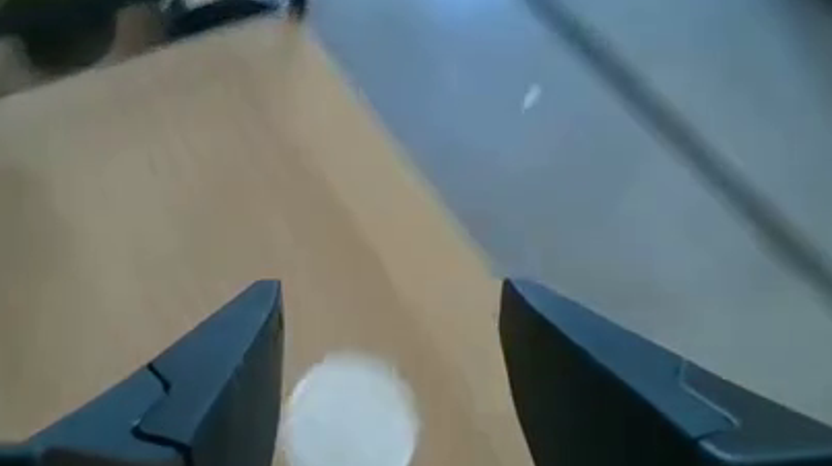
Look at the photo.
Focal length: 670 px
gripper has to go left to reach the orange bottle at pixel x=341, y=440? yes
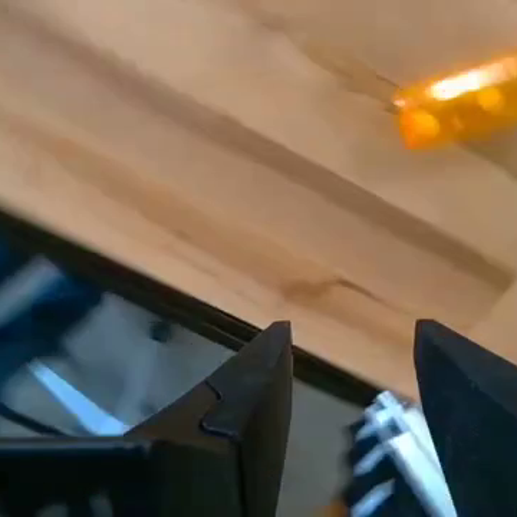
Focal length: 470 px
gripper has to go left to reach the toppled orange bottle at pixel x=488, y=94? no
